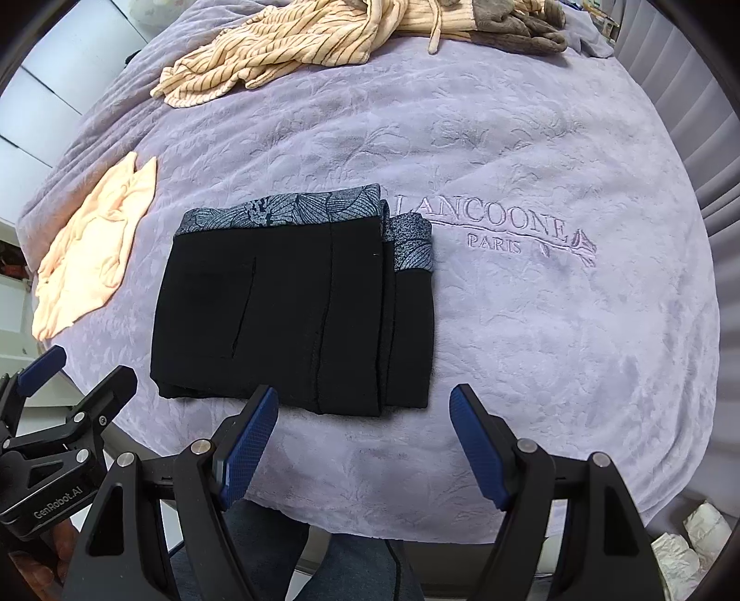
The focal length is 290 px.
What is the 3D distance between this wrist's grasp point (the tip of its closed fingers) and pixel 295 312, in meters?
0.102

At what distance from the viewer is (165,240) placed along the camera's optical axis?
0.295 meters

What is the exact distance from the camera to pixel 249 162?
296 millimetres

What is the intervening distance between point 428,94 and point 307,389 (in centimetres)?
34.0

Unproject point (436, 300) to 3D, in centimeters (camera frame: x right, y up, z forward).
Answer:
(5.9, 1.1, 23.5)

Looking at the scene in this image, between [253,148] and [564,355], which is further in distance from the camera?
[253,148]

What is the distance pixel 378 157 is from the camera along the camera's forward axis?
0.269 metres

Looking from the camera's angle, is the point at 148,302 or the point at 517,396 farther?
the point at 148,302

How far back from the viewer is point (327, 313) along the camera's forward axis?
0.203m

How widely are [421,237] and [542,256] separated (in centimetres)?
12.4

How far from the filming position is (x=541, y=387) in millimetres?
201

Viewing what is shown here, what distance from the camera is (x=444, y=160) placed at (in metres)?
0.259

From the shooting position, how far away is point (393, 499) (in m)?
0.206

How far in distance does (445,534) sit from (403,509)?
5.2 cm

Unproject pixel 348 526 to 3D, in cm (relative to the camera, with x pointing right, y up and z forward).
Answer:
(-1.6, -19.7, 21.0)

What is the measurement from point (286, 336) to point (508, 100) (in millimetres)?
356

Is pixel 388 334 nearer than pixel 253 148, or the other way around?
pixel 388 334

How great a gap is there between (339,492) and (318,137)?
1.196 ft

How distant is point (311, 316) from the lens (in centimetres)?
20.5

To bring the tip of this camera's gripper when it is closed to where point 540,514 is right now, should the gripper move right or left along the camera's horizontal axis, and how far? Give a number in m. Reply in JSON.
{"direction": "right", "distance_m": 0.040}

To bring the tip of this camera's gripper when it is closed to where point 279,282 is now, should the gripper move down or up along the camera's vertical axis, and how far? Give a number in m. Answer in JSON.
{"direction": "up", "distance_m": 0.061}

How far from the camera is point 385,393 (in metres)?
0.189

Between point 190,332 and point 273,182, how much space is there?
0.183 metres

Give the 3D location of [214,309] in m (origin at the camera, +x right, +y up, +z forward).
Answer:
(-0.131, 0.004, 0.223)

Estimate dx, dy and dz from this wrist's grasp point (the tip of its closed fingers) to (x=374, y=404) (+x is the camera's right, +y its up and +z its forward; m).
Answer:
(0.005, -0.024, 0.053)
